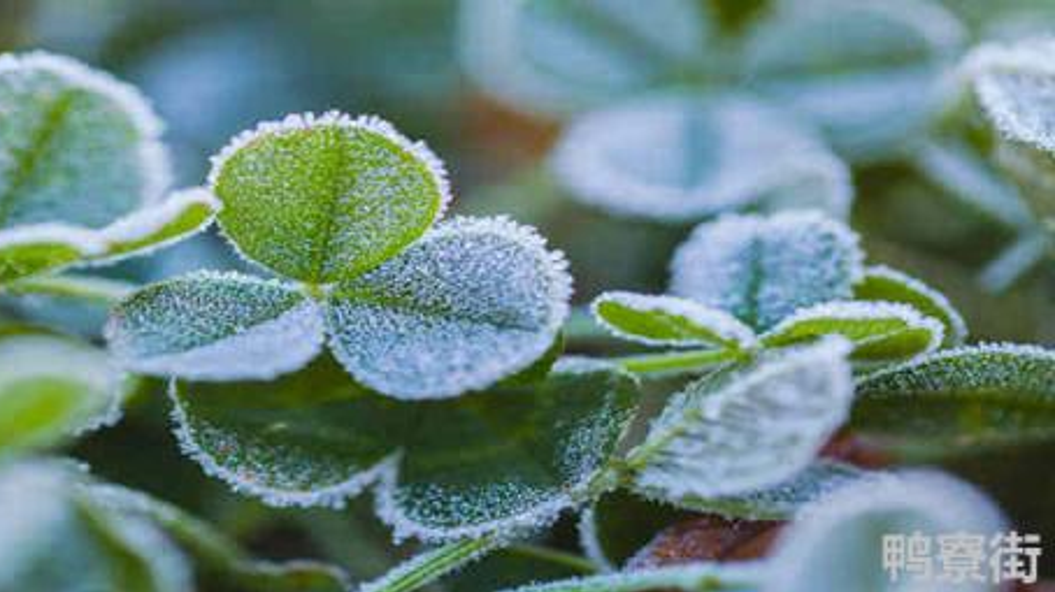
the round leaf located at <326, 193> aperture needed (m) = 0.011
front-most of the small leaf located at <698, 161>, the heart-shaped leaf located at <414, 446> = heart-shaped leaf
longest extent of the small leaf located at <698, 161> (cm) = 1.9
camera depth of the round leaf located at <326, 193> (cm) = 11.7
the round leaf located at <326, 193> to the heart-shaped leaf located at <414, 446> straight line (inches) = 0.6
